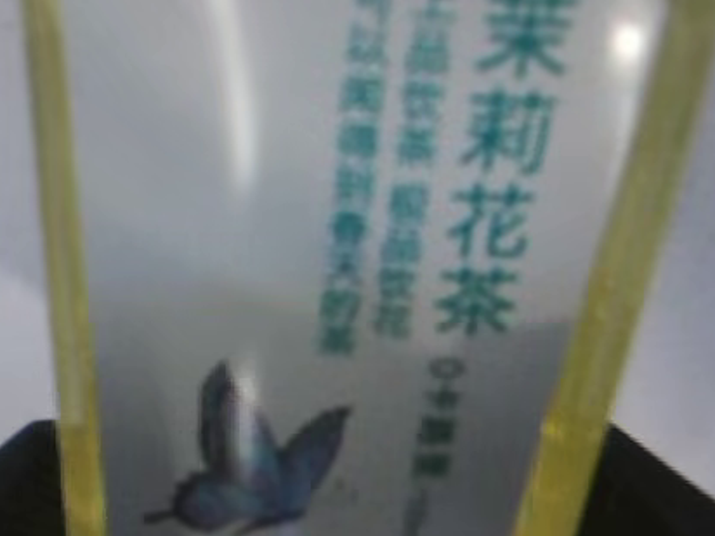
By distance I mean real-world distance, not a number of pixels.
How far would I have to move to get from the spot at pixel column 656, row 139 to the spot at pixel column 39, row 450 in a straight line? 9.7 cm.
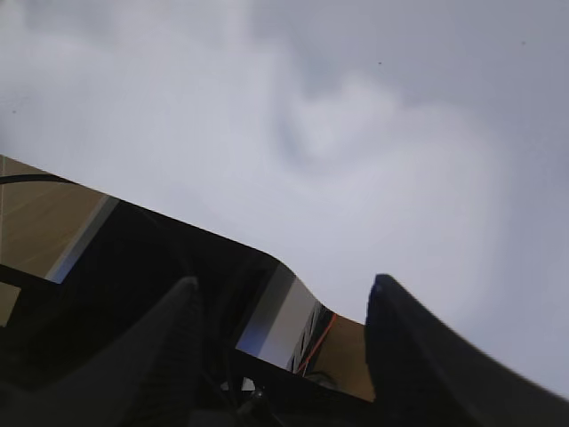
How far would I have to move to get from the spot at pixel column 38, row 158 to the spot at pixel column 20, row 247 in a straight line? 128.6 cm.
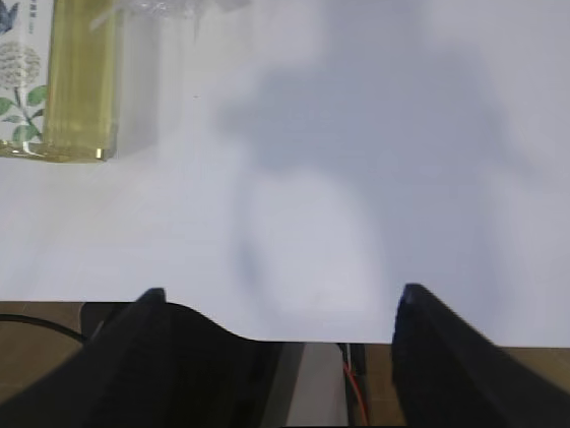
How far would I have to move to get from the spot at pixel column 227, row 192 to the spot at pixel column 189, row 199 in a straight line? 2.5 cm.
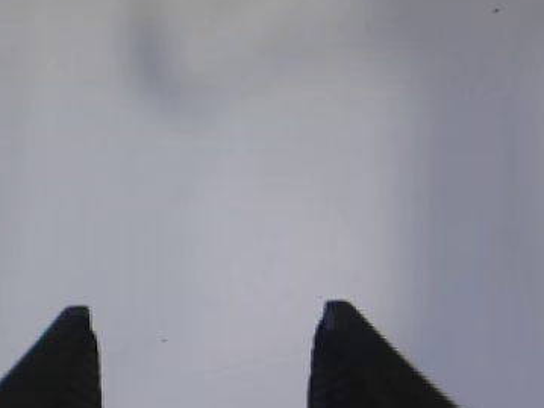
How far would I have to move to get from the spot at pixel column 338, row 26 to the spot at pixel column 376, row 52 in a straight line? 1.7 cm.
